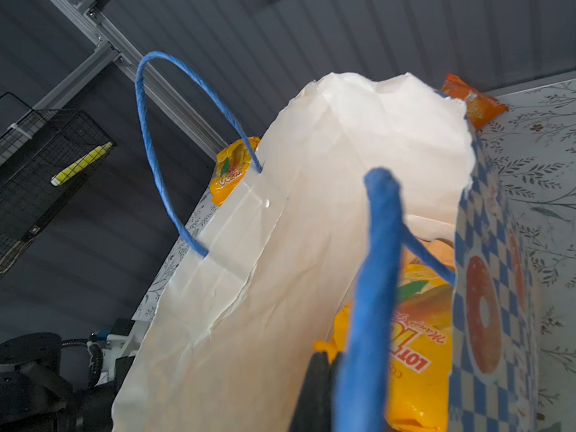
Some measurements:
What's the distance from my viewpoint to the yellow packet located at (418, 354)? 9.2 inches
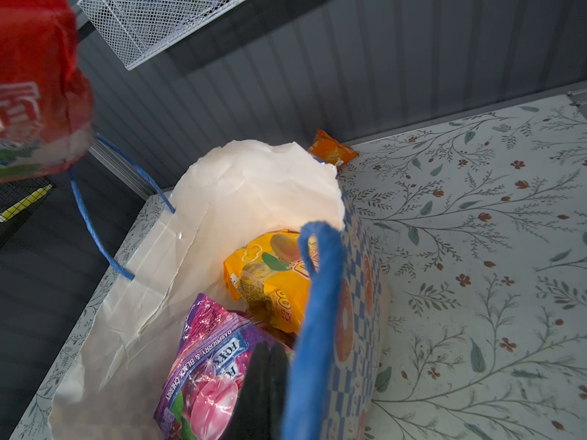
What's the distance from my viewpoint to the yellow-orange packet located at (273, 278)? 10.7 inches
